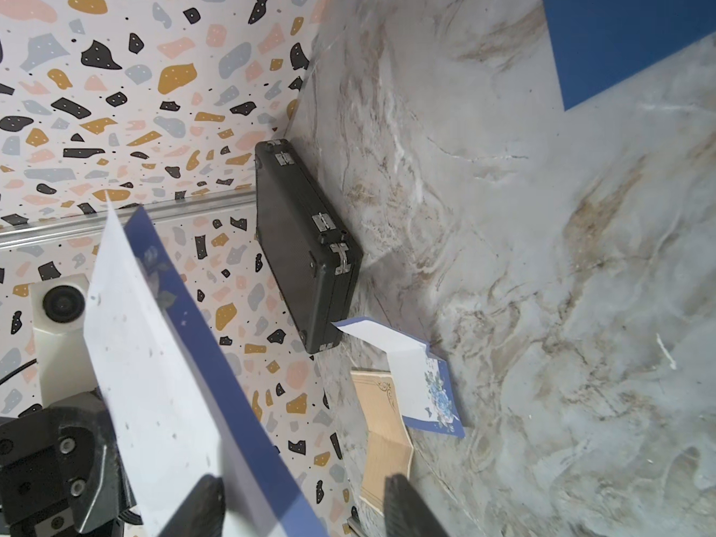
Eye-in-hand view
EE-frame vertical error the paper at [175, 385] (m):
up: 0.015
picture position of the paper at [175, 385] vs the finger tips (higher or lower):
higher
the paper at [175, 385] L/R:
left
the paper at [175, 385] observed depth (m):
0.108
